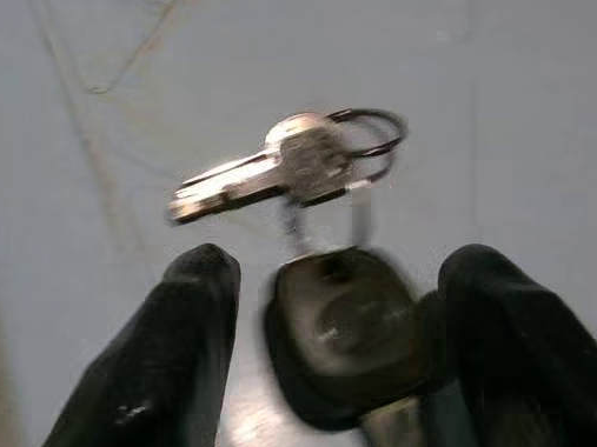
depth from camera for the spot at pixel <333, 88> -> 6.0 inches
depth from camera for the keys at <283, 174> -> 5.0 inches
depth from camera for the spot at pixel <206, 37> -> 6.3 inches
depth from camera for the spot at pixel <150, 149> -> 5.0 inches
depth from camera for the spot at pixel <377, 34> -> 6.9 inches
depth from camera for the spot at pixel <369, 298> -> 4.0 inches
